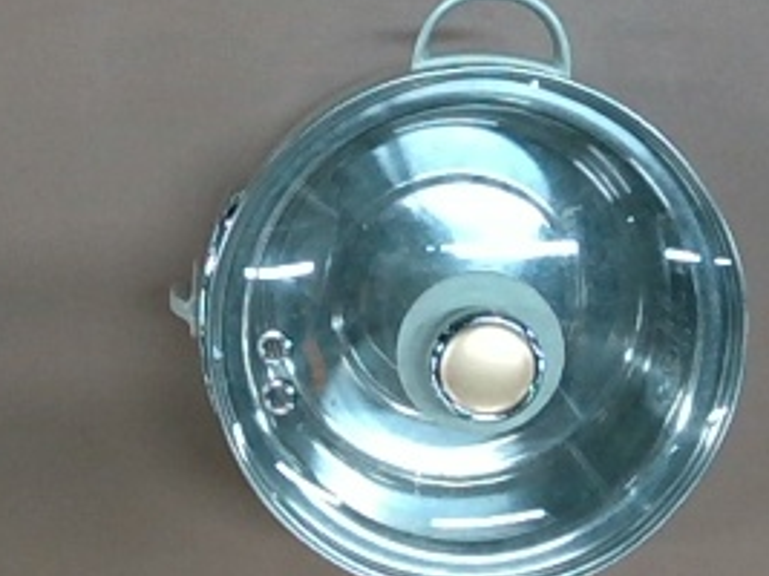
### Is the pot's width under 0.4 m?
yep

